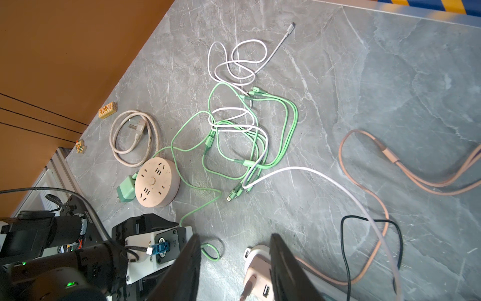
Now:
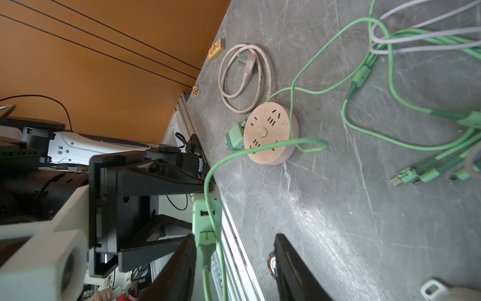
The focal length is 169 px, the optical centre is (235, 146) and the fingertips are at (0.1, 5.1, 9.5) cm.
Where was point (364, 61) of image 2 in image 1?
[209, 133]
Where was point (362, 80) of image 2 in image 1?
[210, 143]
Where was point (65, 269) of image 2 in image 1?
out of view
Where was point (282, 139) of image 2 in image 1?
[167, 184]
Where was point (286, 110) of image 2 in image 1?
[169, 163]
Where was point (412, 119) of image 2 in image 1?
[232, 164]
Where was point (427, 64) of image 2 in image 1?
[233, 137]
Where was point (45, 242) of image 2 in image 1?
out of view
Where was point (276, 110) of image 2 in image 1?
[161, 163]
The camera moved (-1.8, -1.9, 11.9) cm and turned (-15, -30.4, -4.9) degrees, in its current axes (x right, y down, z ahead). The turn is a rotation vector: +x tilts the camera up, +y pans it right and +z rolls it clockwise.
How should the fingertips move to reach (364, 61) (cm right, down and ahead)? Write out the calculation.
In image 1: (209, 133)
Lens distortion: small
Corrected for the turn = (209, 133) rotated by (15, 30.4, 4.9) degrees = (307, 85)
Parallax in x = 307 - 364 = -57 px
Pixels from centre = 307 - 235 = 72 px
Depth = (focal length * move right - pixels from centre * move ahead) / parallax = (169 * (-1.8) - 72 * 11.9) / (-57) = (-304.2 - 856.8) / (-57) = -1161 / (-57) = 20.4 cm
Right of the camera: about 15.7 cm
Down from the camera: about -9.6 cm
From the fingertips = (right, down, depth) - fingertips = (15.7, -9.6, 20.4) - (0.1, 5.1, 9.5) = (15.6, -14.7, 10.9) cm
Would closing now pinch that exact spot? no
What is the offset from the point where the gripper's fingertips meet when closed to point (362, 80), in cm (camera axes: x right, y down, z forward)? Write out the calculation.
In image 1: (210, 143)
Lens distortion: small
Corrected for the turn = (210, 143) rotated by (15, 30.4, 4.9) degrees = (307, 96)
Parallax in x = 307 - 362 = -55 px
Pixels from centre = 307 - 235 = 72 px
Depth = (focal length * move right - pixels from centre * move ahead) / parallax = (169 * (-1.8) - 72 * 11.9) / (-55) = (-304.2 - 856.8) / (-55) = -1161 / (-55) = 21.1 cm
Right of the camera: about 15.9 cm
Down from the camera: about -7.7 cm
From the fingertips = (right, down, depth) - fingertips = (15.9, -7.7, 21.1) - (0.1, 5.1, 9.5) = (15.8, -12.8, 11.6) cm
Would closing now pinch that exact spot? no
